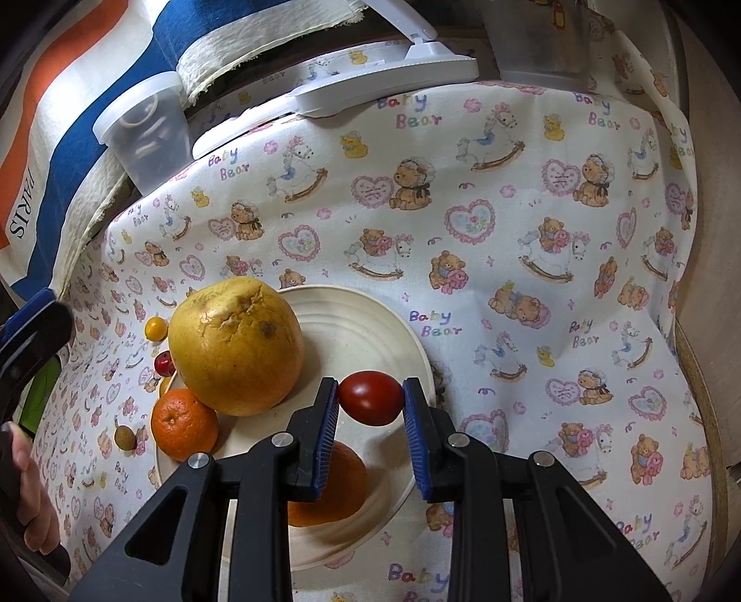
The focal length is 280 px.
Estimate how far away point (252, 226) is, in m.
0.211
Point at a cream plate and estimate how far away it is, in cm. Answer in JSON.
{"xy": [351, 333], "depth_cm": 19.8}
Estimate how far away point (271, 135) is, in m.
0.156
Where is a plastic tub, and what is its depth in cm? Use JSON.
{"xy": [155, 136], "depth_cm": 16.6}
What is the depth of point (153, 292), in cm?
28.4
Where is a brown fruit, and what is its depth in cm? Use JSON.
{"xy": [343, 496], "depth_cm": 9.5}
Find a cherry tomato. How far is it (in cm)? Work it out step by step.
Location: (371, 398)
Edges: (346, 378), (396, 416)
Size in pixels = √((396 − 346)² + (416 − 378)²) = 63 px
Real size ≈ 2.6 cm
Distance from the camera = focal length × real size ÷ size in pixels = 280 × 2.6 ÷ 63 = 11.6 cm
